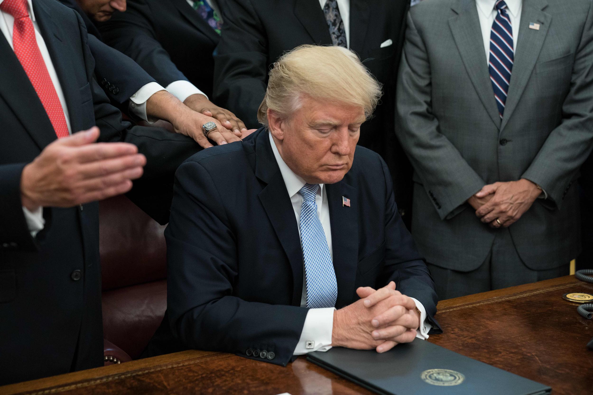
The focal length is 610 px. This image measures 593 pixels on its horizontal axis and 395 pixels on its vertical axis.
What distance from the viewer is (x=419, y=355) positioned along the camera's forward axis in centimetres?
150

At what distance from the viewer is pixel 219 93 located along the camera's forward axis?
268 cm

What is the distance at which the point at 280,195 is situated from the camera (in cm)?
189

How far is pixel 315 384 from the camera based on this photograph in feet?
4.53

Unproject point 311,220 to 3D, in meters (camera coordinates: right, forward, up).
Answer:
(0.05, 1.90, -0.07)

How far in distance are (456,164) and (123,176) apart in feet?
6.20

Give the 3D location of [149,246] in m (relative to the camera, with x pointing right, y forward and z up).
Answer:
(-0.59, 2.47, -0.20)

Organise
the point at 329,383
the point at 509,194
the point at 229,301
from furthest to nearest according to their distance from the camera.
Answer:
the point at 509,194
the point at 229,301
the point at 329,383

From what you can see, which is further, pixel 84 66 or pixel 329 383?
pixel 84 66

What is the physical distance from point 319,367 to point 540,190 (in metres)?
1.65

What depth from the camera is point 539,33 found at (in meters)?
2.71

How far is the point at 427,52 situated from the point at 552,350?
5.39 feet

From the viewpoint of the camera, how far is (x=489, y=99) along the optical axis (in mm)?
2719

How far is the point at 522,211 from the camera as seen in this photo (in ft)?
8.86

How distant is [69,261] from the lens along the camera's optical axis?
5.34 ft

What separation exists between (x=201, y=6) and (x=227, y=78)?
1.72 feet

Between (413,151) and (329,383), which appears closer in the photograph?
(329,383)

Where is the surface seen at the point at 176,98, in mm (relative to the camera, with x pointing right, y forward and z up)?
(-430, 2201, 355)

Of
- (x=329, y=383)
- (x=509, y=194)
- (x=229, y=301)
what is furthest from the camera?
(x=509, y=194)

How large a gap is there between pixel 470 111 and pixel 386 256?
3.25 feet

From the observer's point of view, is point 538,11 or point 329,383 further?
point 538,11

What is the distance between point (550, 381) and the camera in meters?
1.38

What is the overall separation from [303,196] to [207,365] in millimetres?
649
